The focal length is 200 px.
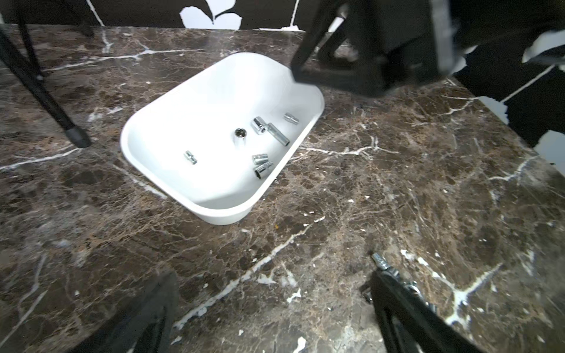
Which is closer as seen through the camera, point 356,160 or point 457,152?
point 356,160

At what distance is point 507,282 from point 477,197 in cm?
12.5

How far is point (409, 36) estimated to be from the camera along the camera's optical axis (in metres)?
0.084

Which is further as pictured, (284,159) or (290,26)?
(290,26)

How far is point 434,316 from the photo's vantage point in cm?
6.6

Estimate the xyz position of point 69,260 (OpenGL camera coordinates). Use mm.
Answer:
(-206, -83, -196)

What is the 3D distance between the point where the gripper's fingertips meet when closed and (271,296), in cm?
13.8

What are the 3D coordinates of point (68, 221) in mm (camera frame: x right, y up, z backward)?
(-225, -52, -213)

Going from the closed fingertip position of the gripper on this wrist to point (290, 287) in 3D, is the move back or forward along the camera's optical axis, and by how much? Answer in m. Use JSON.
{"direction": "forward", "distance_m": 0.123}

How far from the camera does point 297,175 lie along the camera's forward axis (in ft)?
0.969

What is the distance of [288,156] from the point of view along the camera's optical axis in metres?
0.226

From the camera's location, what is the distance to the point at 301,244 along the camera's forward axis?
245 mm

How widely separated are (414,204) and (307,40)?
0.957 ft

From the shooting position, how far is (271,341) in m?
0.192

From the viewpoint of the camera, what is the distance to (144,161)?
0.733 ft

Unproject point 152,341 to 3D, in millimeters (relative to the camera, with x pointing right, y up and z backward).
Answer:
(-50, -64, -79)

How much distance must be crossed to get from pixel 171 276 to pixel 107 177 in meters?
0.228

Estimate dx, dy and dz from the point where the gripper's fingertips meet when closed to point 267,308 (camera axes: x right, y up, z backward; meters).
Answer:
(-0.011, -0.083, -0.110)

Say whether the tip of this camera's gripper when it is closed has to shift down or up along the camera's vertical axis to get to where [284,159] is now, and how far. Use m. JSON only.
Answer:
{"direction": "up", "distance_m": 0.062}

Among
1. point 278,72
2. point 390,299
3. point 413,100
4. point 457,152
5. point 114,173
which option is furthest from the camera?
point 413,100

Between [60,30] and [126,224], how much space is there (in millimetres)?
406

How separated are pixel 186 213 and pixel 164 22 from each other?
0.426m

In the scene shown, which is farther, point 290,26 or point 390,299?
point 290,26

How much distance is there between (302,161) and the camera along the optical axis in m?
0.311

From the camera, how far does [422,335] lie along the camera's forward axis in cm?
6.5

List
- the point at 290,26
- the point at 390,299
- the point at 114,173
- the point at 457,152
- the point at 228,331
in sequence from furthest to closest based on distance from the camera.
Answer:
the point at 290,26 > the point at 457,152 > the point at 114,173 > the point at 228,331 > the point at 390,299

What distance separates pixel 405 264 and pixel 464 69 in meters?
0.635
